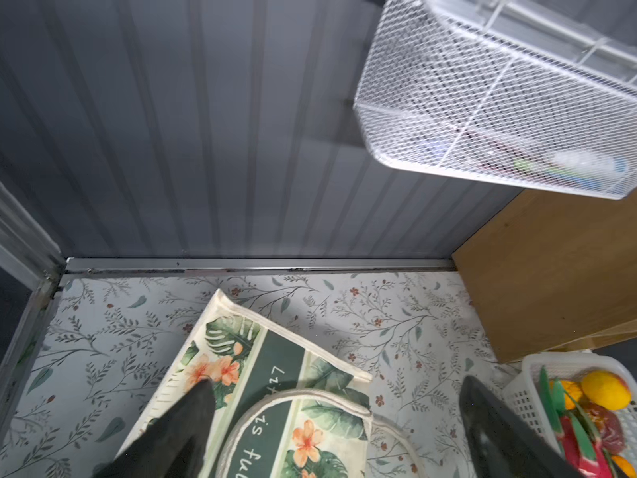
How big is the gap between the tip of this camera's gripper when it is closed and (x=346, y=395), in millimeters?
305

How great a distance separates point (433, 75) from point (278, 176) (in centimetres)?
26.8

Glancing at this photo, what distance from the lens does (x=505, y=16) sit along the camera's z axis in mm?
253

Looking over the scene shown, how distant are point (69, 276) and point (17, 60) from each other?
329mm

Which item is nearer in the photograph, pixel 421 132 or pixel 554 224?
pixel 421 132

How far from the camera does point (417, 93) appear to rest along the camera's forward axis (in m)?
0.198

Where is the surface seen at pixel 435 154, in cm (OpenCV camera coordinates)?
(10.9, -7.3, 24.1)

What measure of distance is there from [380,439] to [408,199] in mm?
388

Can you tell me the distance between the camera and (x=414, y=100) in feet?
0.668

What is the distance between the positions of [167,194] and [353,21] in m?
0.332

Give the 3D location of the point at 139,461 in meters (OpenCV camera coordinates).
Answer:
(-0.041, 0.048, 0.065)

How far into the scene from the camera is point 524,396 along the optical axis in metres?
0.449

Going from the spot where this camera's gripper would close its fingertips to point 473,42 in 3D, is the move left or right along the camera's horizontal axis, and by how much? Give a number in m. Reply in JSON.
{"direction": "right", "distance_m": 0.098}

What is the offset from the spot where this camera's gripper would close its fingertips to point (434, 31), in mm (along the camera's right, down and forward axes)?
(71, -178, 77)

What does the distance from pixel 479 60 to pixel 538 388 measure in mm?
549

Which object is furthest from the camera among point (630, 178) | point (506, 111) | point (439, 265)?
point (439, 265)

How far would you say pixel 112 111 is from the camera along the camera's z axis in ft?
1.021

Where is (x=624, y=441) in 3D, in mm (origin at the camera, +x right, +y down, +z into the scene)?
(551, 340, 444)

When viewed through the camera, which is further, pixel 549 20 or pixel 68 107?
pixel 68 107

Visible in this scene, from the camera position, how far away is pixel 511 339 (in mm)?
528

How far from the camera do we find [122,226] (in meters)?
0.457

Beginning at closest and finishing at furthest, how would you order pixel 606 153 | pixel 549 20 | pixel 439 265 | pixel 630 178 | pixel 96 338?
pixel 549 20
pixel 606 153
pixel 630 178
pixel 96 338
pixel 439 265

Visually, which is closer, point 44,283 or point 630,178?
point 630,178

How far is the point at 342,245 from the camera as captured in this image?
0.591 meters

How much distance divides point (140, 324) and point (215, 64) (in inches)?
15.11

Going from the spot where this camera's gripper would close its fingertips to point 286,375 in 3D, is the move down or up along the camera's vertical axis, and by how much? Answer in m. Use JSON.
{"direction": "down", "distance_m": 0.112}

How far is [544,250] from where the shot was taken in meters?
0.475
